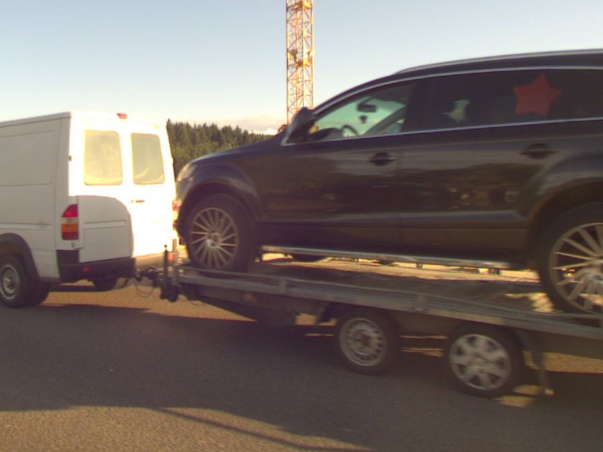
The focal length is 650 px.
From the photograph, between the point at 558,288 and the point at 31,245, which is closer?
the point at 558,288

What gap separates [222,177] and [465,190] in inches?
122

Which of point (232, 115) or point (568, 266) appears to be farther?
point (232, 115)

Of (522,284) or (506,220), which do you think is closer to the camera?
(506,220)

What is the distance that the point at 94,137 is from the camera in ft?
21.8

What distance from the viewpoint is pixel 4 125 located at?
24.5 ft

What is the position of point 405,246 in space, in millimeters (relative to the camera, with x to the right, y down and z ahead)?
(755, 146, 5242)

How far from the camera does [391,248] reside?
5.11 m

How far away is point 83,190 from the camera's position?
667 centimetres

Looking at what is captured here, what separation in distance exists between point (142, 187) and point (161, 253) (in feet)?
2.19

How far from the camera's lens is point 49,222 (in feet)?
22.8

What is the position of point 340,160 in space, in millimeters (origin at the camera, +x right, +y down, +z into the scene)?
(286, -503, 5278)

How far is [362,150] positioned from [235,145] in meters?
2.78

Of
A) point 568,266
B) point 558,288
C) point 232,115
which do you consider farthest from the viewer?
point 232,115

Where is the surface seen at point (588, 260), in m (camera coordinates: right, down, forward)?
(1.65, 0.18, 4.34)

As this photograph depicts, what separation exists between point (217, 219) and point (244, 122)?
50.2 inches

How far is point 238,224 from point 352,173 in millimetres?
2516

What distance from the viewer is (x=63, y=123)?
6907 millimetres

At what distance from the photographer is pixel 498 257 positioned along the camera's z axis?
15.5ft

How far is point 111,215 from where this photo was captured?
648cm

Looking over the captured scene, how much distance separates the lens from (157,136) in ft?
20.5

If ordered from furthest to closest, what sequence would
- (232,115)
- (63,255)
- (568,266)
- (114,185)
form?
(232,115) > (63,255) > (114,185) > (568,266)

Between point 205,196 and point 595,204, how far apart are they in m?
3.64
